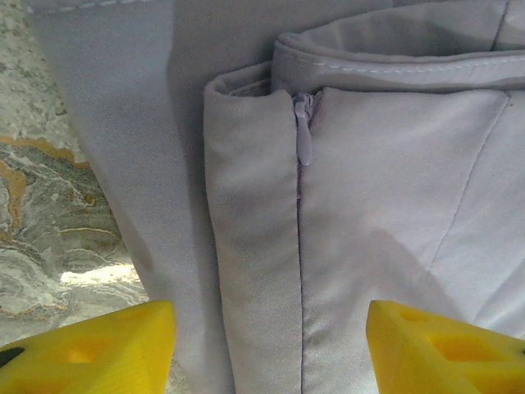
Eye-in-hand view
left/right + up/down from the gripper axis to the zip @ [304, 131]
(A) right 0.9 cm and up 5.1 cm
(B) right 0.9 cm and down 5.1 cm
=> A
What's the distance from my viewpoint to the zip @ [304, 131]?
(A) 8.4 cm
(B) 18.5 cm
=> A
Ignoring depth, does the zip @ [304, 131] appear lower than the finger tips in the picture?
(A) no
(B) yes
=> A
